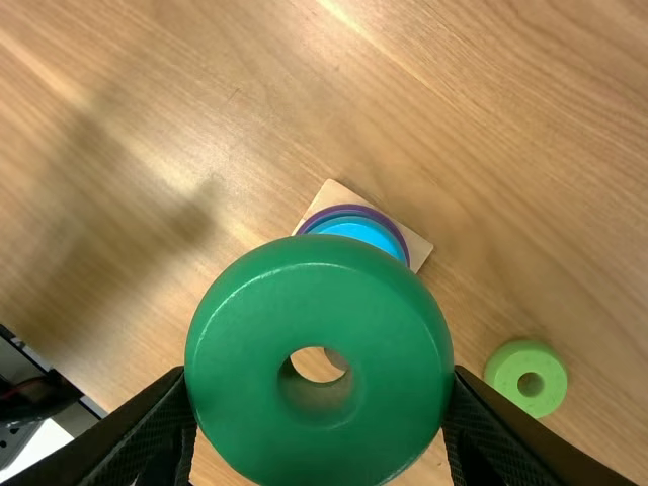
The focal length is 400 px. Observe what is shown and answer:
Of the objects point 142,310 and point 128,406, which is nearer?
point 128,406

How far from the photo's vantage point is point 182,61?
0.281 m

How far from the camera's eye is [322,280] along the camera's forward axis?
7.8cm

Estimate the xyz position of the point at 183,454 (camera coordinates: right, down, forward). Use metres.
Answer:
(-0.031, 0.048, 0.089)

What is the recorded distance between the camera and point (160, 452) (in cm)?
8.1

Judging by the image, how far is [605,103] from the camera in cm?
26.2

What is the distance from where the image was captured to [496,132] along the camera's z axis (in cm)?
26.9

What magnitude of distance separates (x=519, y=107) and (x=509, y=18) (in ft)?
0.197

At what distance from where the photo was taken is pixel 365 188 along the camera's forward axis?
27.9cm

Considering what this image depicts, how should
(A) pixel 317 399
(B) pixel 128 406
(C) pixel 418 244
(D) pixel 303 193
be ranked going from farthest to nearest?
(D) pixel 303 193 → (C) pixel 418 244 → (A) pixel 317 399 → (B) pixel 128 406

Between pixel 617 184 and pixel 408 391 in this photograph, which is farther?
pixel 617 184

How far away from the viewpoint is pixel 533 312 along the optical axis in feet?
0.908

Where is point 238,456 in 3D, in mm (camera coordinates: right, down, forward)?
(-17, 46, 86)

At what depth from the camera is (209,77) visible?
0.281 metres

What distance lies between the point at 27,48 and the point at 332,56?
0.227 metres

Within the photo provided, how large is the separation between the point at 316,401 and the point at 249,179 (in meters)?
0.214

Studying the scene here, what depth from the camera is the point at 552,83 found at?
10.39 inches

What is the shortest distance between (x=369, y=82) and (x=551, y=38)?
0.125 meters

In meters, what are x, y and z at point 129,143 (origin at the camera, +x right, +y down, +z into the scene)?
(-0.139, -0.075, 0.288)

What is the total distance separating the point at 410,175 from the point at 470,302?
0.327ft

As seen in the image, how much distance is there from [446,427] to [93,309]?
11.35 inches

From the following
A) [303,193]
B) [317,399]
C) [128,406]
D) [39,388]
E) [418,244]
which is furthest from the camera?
[39,388]

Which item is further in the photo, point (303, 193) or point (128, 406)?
point (303, 193)
